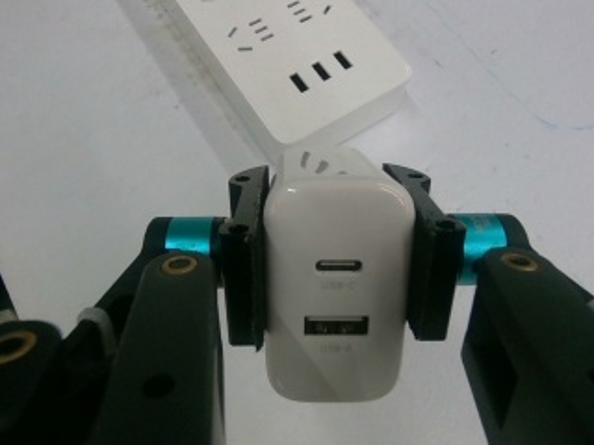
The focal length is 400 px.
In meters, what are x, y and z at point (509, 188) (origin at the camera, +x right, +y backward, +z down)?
(0.120, -0.229, -0.019)

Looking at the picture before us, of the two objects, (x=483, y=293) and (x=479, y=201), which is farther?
(x=479, y=201)

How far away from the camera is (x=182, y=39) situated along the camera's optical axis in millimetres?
254

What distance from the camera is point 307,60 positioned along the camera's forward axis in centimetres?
21.6

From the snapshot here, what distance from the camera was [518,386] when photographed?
0.061 meters

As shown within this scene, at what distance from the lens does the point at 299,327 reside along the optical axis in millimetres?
97

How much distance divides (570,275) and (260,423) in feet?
0.578

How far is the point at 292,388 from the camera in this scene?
0.102 m

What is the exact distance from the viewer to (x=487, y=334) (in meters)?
0.076

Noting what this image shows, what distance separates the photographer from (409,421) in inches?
7.38

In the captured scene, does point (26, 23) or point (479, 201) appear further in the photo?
point (26, 23)

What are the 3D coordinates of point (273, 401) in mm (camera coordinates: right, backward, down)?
(-11, -188, 84)

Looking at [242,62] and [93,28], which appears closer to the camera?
[242,62]

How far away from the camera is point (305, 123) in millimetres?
203

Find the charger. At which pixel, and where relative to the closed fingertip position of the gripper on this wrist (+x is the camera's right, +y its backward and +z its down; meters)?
(336, 279), offset (0.002, 0.019, 0.007)

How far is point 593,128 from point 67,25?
1.095 ft

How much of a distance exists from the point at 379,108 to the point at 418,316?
6.16 inches

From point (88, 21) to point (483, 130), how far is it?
258 mm
